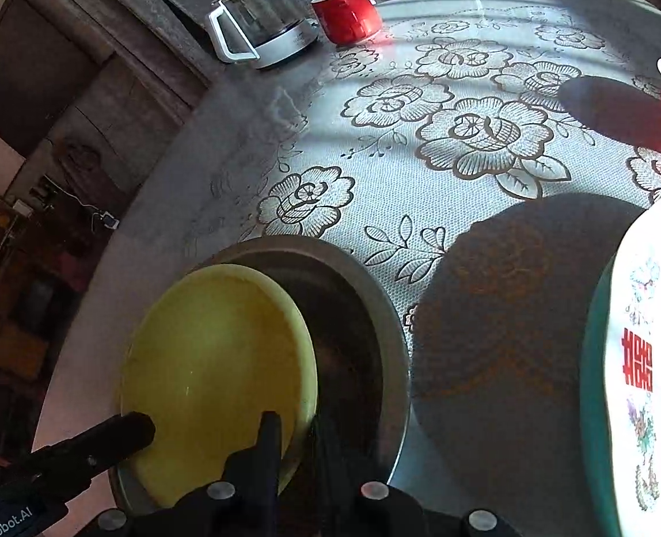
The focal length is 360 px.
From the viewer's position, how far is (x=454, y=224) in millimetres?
210

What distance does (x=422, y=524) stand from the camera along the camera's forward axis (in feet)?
0.190

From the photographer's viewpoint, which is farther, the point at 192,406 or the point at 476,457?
the point at 192,406

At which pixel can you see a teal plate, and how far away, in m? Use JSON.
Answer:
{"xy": [595, 386], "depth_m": 0.112}

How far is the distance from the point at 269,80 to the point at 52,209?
201.2cm

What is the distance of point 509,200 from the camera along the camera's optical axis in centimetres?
20.3

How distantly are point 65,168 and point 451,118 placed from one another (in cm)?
202.9

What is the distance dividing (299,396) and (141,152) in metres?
1.696

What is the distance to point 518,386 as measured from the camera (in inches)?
5.61

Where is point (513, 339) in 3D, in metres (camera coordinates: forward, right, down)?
(0.156, 0.091, 0.031)

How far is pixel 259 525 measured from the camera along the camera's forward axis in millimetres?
61

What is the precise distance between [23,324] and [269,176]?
2698mm

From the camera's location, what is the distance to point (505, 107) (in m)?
0.254

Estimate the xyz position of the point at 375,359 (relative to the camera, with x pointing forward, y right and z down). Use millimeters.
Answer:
(133, 18, 35)

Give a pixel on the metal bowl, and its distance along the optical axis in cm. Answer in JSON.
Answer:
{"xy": [361, 328], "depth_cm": 14.6}

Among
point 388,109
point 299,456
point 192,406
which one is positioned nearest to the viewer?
point 299,456

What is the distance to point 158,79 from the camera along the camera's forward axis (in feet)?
3.337

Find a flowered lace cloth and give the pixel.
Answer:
(477, 127)

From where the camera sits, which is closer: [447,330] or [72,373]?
[447,330]

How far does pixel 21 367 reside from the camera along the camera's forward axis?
1.710 m
